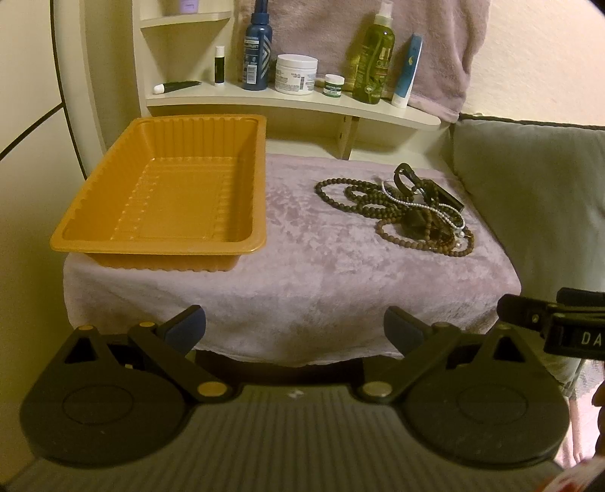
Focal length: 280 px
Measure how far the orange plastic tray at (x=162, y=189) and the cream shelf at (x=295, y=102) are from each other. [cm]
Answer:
Roughly 22.9 cm.
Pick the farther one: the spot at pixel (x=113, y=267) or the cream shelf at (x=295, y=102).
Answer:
Farther: the cream shelf at (x=295, y=102)
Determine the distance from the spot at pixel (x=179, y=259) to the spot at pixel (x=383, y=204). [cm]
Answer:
Just about 28.1 cm.
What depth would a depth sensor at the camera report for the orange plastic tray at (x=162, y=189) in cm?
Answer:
Somewhere near 35.7 cm.
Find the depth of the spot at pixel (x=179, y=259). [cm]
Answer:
25.9 cm or so.
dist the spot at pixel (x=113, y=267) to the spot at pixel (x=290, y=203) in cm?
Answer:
Looks like 23.3 cm.
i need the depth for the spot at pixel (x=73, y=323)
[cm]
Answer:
Somewhere near 30.6 cm.
